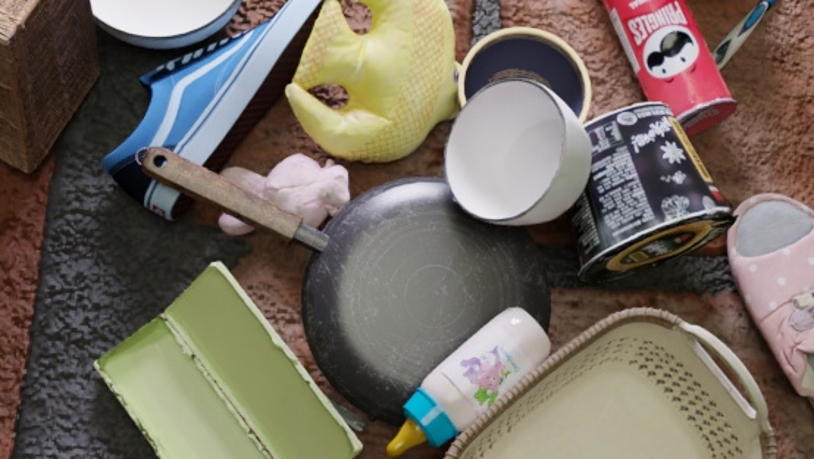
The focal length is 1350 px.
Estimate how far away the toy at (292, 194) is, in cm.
110.6
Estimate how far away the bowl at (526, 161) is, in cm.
105.5
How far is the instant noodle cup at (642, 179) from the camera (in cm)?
110.3
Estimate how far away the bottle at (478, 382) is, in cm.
100.9
